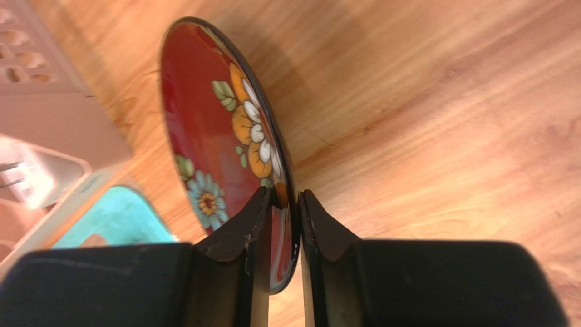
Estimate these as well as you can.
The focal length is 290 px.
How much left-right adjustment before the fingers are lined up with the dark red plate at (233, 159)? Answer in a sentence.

My estimate is 1.3 inches left.

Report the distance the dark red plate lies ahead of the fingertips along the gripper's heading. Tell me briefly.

1.3 inches forward.

